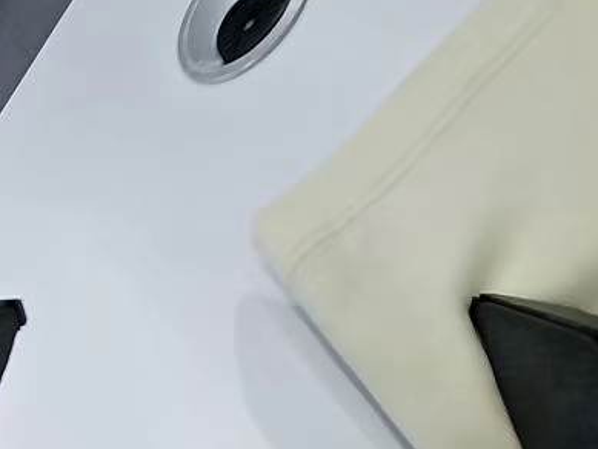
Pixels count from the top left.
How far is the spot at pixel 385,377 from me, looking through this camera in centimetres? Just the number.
10.4
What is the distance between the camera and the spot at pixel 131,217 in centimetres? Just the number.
20.6
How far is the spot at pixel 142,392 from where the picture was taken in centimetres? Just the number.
15.6
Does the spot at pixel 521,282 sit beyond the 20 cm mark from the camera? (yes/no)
no
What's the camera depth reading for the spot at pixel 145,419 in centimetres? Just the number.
15.0
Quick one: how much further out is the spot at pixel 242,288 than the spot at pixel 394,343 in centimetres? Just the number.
4.3
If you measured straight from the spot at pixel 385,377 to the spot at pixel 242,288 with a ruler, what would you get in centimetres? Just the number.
6.0
